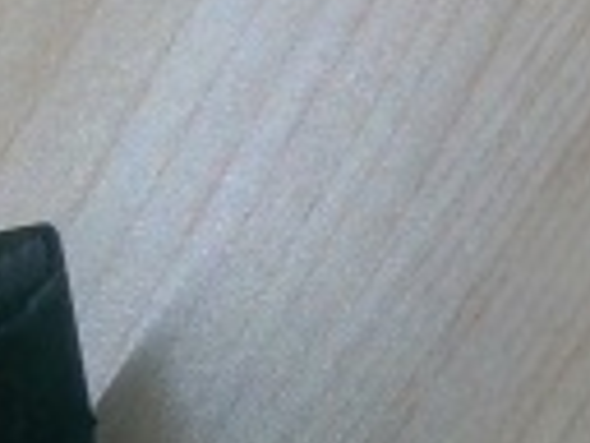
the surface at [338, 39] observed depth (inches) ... 5
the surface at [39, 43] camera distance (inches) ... 5
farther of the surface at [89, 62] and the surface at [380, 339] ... surface at [89, 62]
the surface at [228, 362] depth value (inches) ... 4
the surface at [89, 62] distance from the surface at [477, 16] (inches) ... 2
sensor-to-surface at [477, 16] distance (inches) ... 5
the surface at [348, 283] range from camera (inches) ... 4
